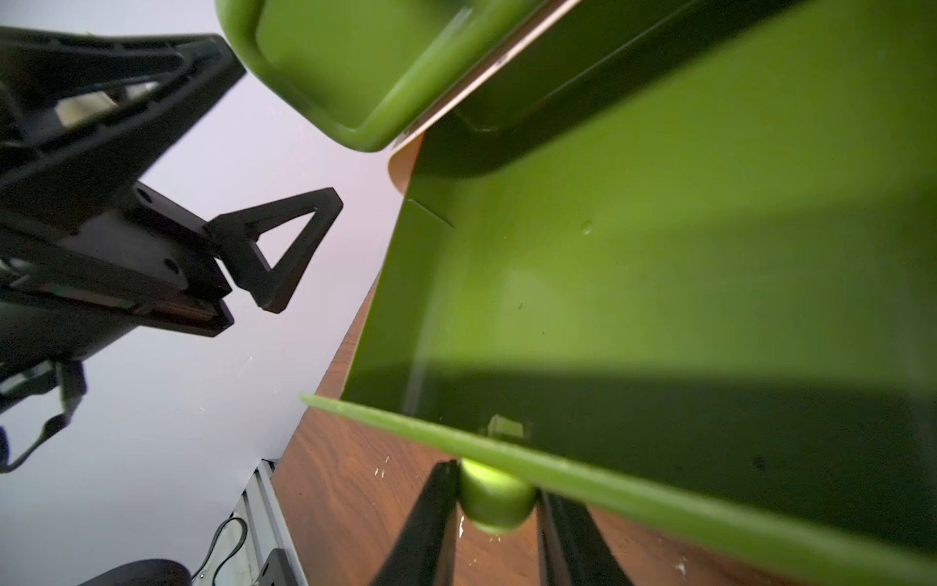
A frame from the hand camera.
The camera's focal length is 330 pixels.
Q: how far are the fingertips from the knob at [494, 506]? [cm] Tell me briefly.
Around 1.4 centimeters, I'd say.
